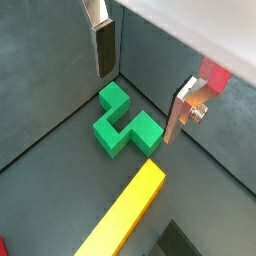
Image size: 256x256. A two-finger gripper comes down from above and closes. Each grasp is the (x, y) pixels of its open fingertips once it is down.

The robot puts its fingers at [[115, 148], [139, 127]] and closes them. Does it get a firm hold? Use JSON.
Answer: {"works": false, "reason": "too_narrow"}

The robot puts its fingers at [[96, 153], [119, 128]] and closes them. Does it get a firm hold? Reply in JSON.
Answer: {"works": true}

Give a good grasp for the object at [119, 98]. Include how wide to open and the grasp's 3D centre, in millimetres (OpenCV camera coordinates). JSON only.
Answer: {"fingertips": [[91, 149], [122, 120]], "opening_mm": 87, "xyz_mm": [-38, 8, 343]}

